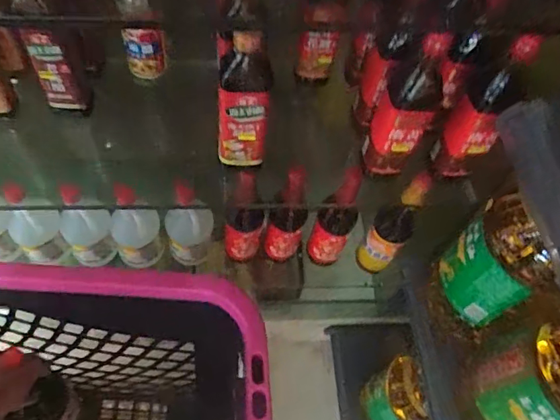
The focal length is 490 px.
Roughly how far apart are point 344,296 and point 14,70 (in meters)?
0.744

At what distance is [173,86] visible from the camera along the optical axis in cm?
78.4

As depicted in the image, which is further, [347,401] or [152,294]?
[347,401]

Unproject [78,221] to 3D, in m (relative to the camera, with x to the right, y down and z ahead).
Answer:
(-0.355, 0.020, 0.846)

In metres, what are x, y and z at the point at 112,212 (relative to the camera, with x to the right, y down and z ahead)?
(-0.292, 0.004, 0.838)

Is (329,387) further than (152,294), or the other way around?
(329,387)

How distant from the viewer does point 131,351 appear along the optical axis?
67.5 cm

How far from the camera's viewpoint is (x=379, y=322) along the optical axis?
122.6 cm

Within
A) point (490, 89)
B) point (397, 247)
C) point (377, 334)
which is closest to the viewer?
point (490, 89)

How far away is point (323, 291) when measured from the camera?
1.017 m

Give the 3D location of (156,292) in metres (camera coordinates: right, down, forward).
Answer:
(-0.130, 0.087, 0.512)

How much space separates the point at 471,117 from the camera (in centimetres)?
62.9

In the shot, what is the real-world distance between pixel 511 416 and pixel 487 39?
46.2 cm

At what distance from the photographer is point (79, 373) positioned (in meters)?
0.751

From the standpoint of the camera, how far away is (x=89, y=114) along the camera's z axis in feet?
2.402

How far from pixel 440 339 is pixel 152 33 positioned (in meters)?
0.659

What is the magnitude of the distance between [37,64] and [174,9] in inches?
8.09

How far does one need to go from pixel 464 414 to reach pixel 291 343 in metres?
0.589

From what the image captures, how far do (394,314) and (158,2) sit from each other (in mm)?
879

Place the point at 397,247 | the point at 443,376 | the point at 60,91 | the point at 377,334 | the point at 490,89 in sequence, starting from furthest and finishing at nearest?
1. the point at 377,334
2. the point at 397,247
3. the point at 443,376
4. the point at 60,91
5. the point at 490,89

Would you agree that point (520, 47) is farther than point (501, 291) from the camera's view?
No

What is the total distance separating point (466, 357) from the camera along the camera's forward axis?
759 millimetres

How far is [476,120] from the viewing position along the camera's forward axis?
24.74 inches
